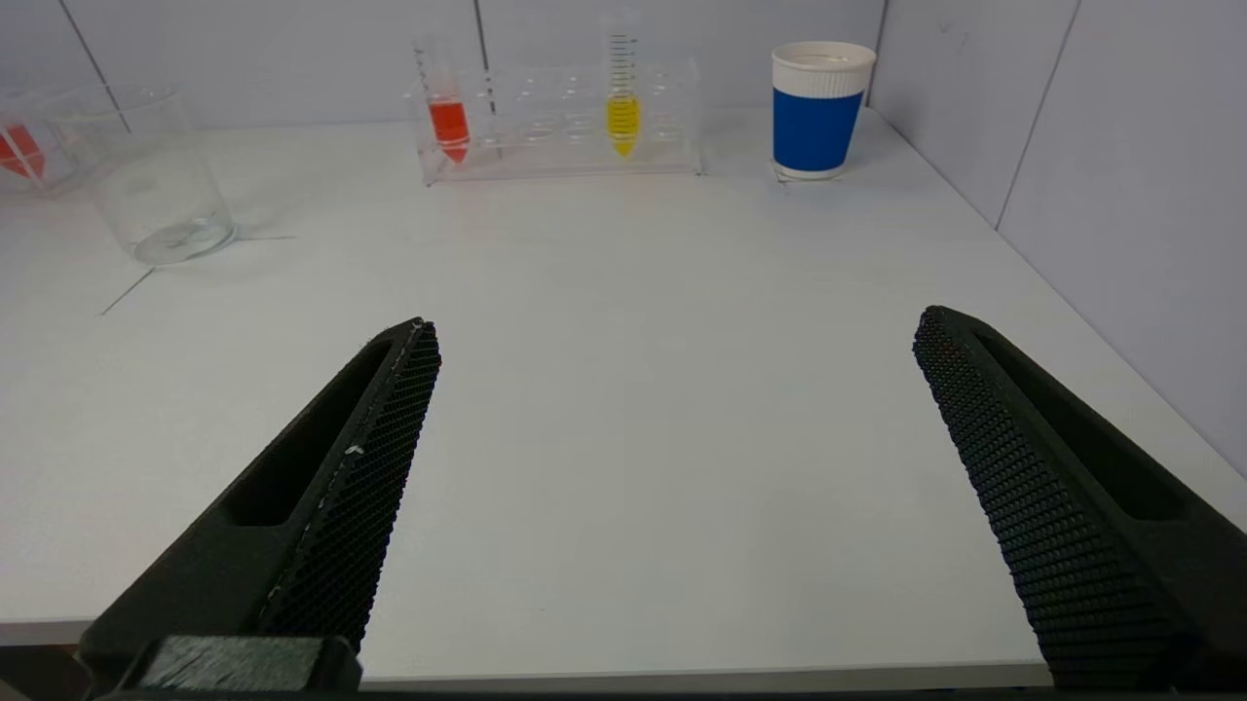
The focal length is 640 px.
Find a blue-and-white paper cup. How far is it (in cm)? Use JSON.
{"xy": [820, 69], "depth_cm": 45.4}
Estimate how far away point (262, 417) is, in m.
0.32
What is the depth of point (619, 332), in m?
0.36
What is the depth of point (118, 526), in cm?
26.6
